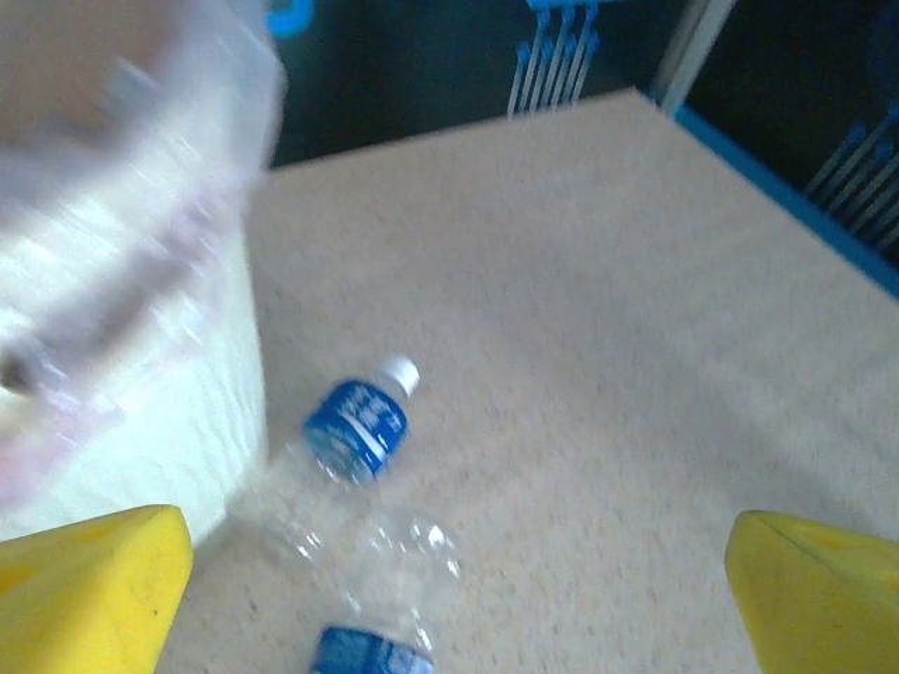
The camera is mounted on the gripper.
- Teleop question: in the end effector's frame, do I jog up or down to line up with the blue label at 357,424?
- Shift down.
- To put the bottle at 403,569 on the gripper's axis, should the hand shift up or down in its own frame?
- Go down.
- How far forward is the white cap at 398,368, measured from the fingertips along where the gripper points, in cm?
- Around 28.4cm forward.
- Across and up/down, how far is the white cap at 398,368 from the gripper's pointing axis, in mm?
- Shift 45mm left and 134mm down.
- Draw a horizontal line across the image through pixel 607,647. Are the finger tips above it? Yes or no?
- Yes.
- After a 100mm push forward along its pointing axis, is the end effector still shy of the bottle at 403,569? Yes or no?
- Yes
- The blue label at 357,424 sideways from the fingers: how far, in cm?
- About 6.6cm left.
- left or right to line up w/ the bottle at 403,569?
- I'd say left.
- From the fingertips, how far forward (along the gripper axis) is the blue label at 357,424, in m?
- 0.225m from the fingertips.
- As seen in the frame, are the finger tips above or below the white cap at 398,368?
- The finger tips appear below the white cap at 398,368 in the frame.
